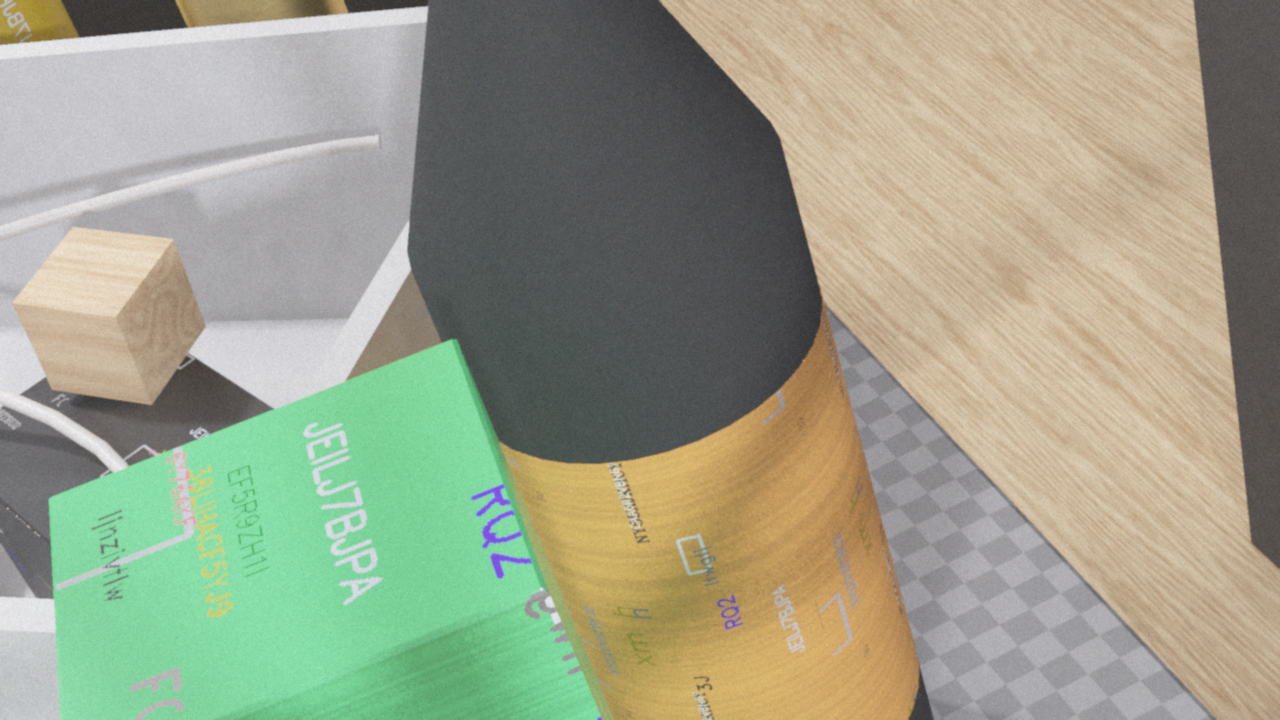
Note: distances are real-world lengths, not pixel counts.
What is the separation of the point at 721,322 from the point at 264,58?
320 mm

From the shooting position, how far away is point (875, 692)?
0.437 m

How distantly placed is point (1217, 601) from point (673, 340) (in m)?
1.016

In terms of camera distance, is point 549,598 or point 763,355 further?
point 763,355

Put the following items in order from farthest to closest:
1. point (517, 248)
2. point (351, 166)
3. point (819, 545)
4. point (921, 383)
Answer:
point (921, 383)
point (351, 166)
point (819, 545)
point (517, 248)

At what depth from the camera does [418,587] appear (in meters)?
0.284

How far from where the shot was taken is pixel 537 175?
0.350 m

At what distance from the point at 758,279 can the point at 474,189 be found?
0.182ft

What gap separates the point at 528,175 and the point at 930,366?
48.32 inches

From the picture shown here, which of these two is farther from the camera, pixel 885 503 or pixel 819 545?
pixel 885 503

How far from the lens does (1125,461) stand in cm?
141.5

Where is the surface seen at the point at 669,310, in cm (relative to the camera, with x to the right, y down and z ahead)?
(0.5, -0.9, 35.8)

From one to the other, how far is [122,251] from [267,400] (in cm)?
12.8

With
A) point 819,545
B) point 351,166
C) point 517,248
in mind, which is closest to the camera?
point 517,248

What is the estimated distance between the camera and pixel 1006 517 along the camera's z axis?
55.1cm

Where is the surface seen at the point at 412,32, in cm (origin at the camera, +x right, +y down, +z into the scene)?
(-7.1, -10.2, 61.5)

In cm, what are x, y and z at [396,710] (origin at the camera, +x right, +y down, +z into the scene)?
(-3.5, 5.0, 28.1)

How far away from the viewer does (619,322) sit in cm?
35.7

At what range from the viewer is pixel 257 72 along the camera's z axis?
0.645 meters

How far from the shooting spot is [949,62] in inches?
74.27

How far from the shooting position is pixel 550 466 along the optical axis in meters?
0.384

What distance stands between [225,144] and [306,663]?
420 millimetres

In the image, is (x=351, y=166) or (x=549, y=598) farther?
(x=351, y=166)
